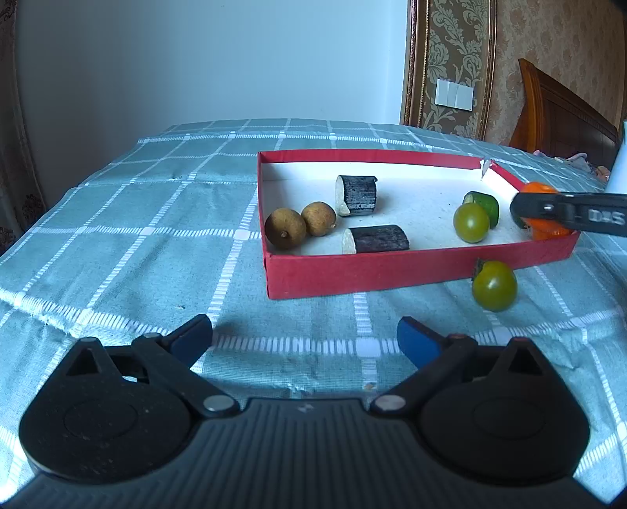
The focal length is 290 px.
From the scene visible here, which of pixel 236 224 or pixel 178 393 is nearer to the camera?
pixel 178 393

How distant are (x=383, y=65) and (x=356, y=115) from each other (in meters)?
0.191

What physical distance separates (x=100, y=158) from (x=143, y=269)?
0.762 metres

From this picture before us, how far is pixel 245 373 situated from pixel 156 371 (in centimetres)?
6.6

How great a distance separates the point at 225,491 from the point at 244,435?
0.015 meters

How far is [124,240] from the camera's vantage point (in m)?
0.212

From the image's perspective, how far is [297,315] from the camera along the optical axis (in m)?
0.163

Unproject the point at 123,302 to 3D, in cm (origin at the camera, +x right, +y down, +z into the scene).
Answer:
(-12.2, 3.1, 15.7)

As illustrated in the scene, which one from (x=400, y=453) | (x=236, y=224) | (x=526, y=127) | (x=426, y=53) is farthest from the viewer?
(x=526, y=127)

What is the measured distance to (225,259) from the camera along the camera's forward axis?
7.90 inches

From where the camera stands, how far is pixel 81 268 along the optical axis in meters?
0.178

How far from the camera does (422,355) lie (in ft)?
0.364

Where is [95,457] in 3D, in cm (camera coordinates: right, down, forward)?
(-4.1, 3.9, 3.3)

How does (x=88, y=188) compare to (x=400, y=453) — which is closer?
(x=400, y=453)

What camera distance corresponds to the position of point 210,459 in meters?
0.042

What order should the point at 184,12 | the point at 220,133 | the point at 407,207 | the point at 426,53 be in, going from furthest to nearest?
the point at 426,53
the point at 184,12
the point at 220,133
the point at 407,207

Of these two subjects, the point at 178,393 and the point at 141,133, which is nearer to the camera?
the point at 178,393

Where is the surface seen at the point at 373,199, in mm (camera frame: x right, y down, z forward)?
(49, -44, 232)

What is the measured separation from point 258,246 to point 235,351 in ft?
0.308

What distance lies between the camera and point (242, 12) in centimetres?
56.3

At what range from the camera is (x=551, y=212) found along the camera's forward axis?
0.442 ft

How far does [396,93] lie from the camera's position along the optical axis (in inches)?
30.18
